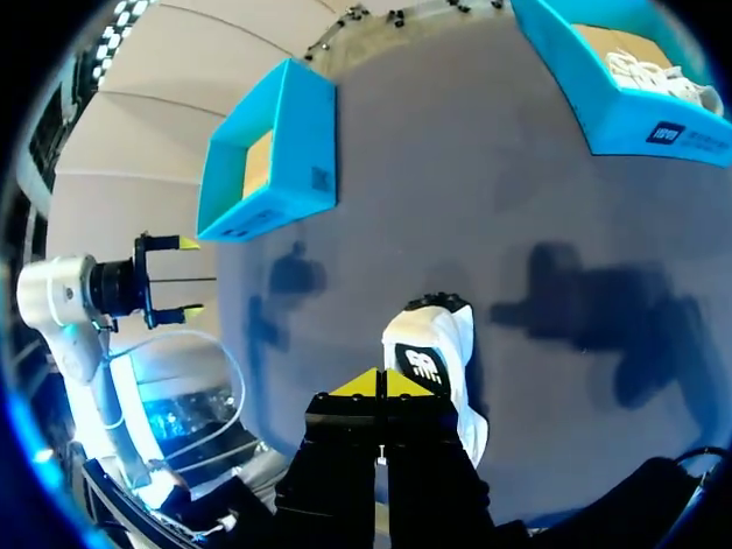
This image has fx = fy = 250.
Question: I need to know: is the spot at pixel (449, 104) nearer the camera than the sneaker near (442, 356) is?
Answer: No

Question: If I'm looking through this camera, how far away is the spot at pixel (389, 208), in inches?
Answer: 14.0 in.

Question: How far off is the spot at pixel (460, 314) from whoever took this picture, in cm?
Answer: Maybe 27.4 cm.

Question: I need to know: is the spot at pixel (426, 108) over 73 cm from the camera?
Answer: No

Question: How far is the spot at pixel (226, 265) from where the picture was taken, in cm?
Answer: About 68.9 cm from the camera.

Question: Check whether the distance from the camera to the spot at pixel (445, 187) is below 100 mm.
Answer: No

